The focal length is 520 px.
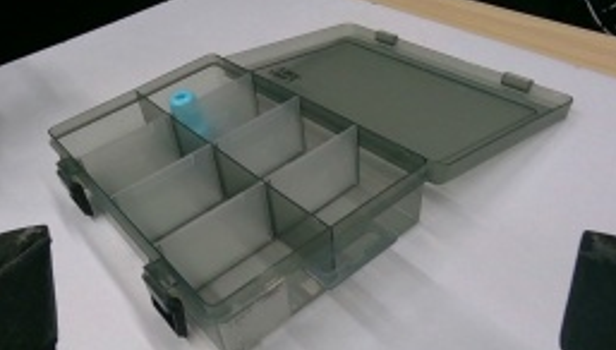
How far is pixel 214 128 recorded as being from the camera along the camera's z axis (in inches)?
13.68

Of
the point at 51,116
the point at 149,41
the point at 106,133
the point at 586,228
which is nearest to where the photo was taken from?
the point at 586,228

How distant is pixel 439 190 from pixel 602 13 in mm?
1260

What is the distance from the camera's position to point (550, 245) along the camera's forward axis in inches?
10.47

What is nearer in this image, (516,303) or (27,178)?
(516,303)

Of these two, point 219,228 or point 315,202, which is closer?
point 219,228

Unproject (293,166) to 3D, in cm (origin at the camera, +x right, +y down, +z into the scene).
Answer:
(-0.8, -0.4, 26.9)

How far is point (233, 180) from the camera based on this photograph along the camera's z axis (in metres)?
0.290

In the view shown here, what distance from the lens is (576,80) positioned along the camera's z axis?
1.252ft

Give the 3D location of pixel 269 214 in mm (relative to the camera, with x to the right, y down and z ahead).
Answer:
(-21, 21, 272)

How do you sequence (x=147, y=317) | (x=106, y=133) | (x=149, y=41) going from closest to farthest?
(x=147, y=317) → (x=106, y=133) → (x=149, y=41)

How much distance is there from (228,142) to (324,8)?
27.7cm

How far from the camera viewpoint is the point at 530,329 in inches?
9.09

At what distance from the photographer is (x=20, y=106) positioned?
1.445 ft

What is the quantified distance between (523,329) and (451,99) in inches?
7.19

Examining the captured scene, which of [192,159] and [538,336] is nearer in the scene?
[538,336]

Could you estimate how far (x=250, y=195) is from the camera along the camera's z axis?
0.257 metres

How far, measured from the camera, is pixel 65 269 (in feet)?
0.925

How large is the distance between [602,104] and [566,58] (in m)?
0.084

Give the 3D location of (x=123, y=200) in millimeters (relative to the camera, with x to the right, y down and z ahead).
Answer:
(-97, 13, 264)

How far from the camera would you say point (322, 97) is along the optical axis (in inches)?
15.06

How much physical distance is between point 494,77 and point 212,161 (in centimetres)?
21.1

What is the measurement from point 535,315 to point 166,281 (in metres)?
0.163
